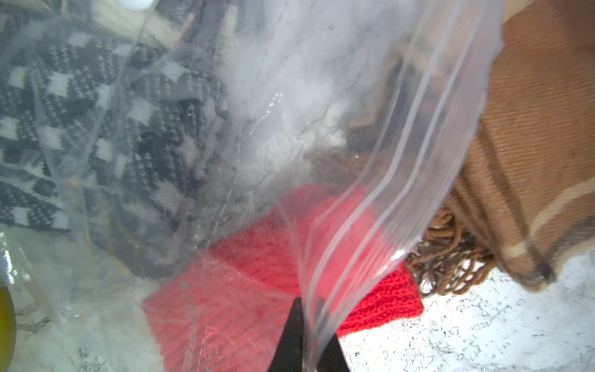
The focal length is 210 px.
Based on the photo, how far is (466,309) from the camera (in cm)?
17.7

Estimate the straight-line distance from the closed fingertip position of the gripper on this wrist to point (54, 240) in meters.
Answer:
0.297

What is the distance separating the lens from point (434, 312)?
180 mm

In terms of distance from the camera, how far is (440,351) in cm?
17.9

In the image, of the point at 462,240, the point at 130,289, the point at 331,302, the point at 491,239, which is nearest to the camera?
the point at 331,302

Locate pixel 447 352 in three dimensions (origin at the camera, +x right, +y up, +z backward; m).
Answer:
(0.126, -0.133, -0.179)

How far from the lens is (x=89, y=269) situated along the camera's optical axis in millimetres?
222

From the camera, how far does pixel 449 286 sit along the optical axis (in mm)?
177

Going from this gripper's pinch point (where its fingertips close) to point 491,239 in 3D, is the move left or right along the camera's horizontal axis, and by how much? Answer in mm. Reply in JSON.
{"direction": "right", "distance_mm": 139}

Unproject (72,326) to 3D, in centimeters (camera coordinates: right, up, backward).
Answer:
(-25.1, -14.4, -22.8)

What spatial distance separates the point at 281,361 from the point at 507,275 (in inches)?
8.33

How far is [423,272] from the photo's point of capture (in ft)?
0.586

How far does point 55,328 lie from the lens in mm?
231

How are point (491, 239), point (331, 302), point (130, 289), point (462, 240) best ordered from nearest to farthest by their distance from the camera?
point (331, 302) < point (491, 239) < point (462, 240) < point (130, 289)

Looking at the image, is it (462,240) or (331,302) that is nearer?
(331,302)

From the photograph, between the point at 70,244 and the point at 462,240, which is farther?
the point at 70,244

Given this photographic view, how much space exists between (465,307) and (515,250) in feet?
0.211

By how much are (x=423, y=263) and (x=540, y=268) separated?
7.2cm

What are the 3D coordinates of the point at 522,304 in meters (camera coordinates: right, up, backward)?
(0.184, -0.092, -0.172)

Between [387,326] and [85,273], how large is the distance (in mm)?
311

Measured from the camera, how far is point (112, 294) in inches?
8.61

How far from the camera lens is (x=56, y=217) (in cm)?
20.6

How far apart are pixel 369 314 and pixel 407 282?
0.135ft

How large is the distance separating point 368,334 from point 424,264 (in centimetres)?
7.7

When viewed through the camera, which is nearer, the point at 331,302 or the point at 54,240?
the point at 331,302

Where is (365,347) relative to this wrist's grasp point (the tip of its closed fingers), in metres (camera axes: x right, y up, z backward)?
(0.058, -0.084, -0.091)
